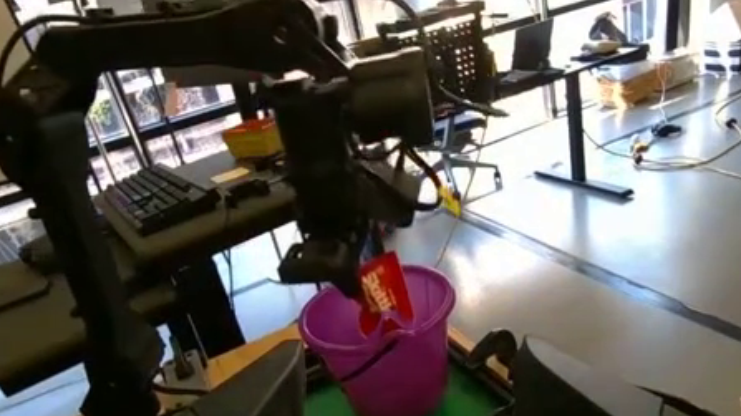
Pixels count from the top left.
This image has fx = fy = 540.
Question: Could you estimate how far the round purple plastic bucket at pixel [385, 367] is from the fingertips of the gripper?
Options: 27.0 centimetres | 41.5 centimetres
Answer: 41.5 centimetres

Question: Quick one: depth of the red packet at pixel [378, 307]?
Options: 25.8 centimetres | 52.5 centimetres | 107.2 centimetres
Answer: 52.5 centimetres

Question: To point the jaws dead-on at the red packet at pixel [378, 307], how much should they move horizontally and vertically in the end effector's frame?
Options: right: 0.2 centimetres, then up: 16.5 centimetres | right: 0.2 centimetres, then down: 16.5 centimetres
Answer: right: 0.2 centimetres, then down: 16.5 centimetres

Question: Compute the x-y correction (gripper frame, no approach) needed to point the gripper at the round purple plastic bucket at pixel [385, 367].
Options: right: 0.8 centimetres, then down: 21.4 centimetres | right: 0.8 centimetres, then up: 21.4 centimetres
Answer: right: 0.8 centimetres, then down: 21.4 centimetres

